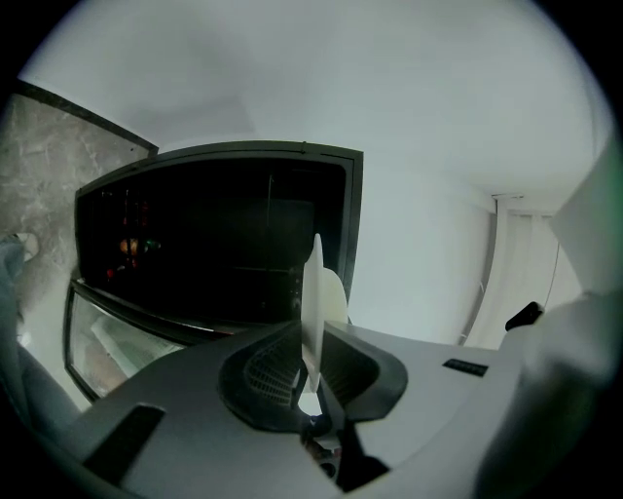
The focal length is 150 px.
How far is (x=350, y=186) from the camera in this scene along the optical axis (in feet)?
0.767

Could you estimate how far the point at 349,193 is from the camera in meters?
0.236

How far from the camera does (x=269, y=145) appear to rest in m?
0.206

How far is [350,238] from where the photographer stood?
0.812ft

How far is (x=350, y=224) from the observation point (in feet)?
0.802

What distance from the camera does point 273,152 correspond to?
0.689 feet

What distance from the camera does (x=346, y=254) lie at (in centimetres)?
25.1

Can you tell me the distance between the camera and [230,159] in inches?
8.12

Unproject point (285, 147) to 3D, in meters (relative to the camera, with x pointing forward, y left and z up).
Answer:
(0.210, 0.042, 0.165)

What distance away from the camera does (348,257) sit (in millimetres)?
252

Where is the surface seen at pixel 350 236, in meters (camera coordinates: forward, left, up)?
(0.247, -0.068, 0.022)
